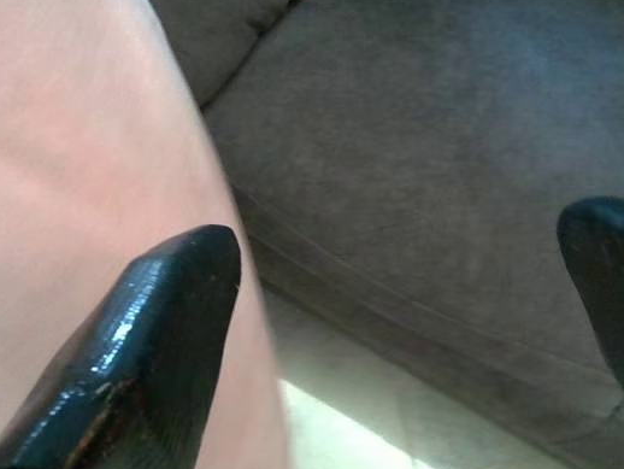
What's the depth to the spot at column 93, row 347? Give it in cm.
6.2 cm
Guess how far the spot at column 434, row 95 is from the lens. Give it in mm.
458 mm
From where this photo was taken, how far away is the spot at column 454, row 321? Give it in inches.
17.5 in
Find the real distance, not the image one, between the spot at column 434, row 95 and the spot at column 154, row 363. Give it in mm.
444 mm
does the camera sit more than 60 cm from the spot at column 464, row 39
nope
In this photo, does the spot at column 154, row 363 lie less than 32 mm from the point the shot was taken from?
nope
